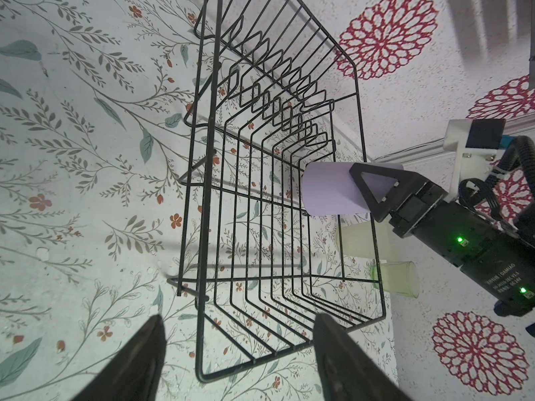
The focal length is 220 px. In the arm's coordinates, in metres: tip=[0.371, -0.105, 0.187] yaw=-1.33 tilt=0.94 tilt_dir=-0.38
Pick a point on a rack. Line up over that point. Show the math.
Rack: at (260, 265)
Where the gripper would land: (126, 288)
Offset right in the image: about 0.191 m
Offset up in the image: about 0.019 m
Image right, in the arm's axes = (cos(yaw), sin(yaw)) = (cos(-1.33), sin(-1.33)) = (0.238, -0.971)
Image up, in the arm's axes = (-sin(yaw), cos(yaw)) = (0.971, 0.238)
Move = offset right * image right + offset up * image up = 0.191 * (0.238, -0.971) + 0.019 * (0.971, 0.238) = (0.064, -0.181) m
Target = tip + move = (0.371, -0.105) + (0.064, -0.181) = (0.435, -0.286) m
Length of the move = sqrt(0.064^2 + (-0.181)^2) = 0.192 m
Lined up before the move (within 0.02 m)? 0.192 >= 0.02, so no
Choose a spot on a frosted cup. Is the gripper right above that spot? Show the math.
Frosted cup: at (331, 195)
Where the gripper would land: (126, 288)
Offset right in the image: about 0.247 m
Offset up in the image: about 0.114 m
Image right, in the arm's axes = (cos(yaw), sin(yaw)) = (cos(-1.33), sin(-1.33)) = (0.238, -0.971)
Image up, in the arm's axes = (-sin(yaw), cos(yaw)) = (0.971, 0.238)
Move = offset right * image right + offset up * image up = 0.247 * (0.238, -0.971) + 0.114 * (0.971, 0.238) = (0.169, -0.213) m
Target = tip + move = (0.371, -0.105) + (0.169, -0.213) = (0.540, -0.318) m
Length of the move = sqrt(0.169^2 + (-0.213)^2) = 0.272 m
Lined up (within 0.02 m)? 0.272 >= 0.02, so no
